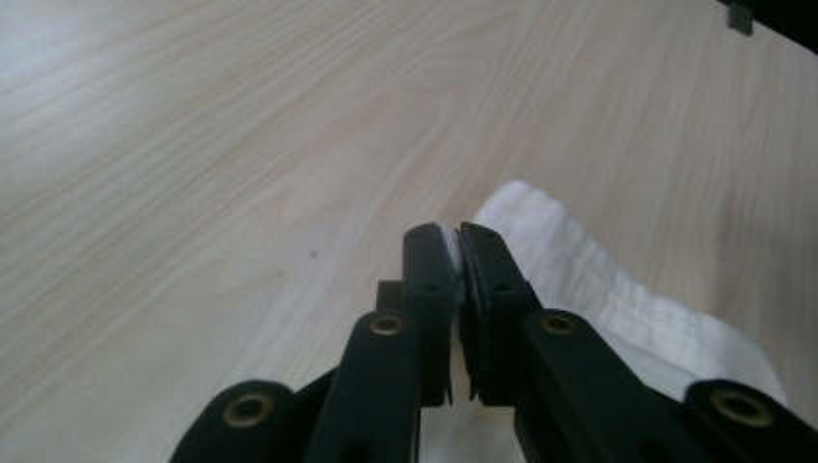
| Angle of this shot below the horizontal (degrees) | 57 |
